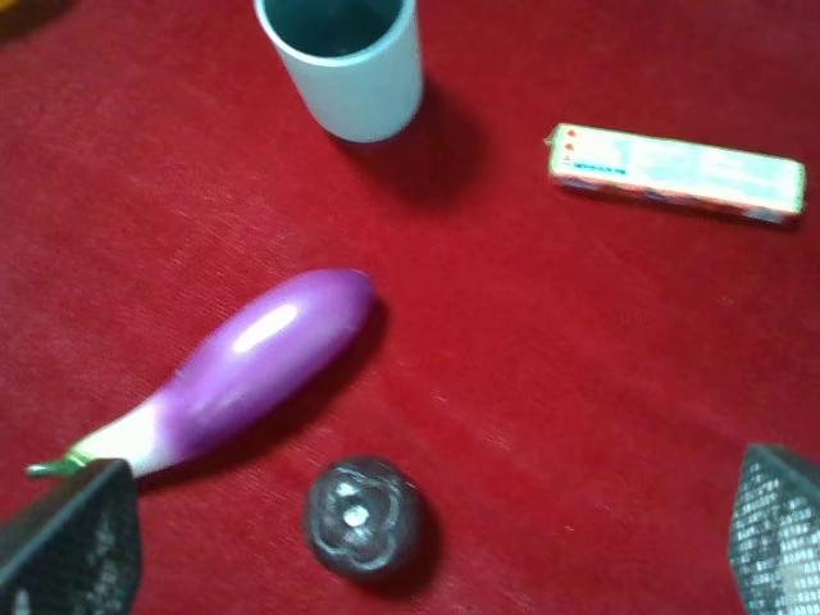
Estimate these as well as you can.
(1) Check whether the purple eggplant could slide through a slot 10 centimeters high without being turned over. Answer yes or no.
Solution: yes
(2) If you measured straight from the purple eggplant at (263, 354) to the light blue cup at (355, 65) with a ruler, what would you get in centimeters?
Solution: 14.6
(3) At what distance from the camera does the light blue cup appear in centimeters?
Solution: 35.5
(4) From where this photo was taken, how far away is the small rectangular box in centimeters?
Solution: 41.5
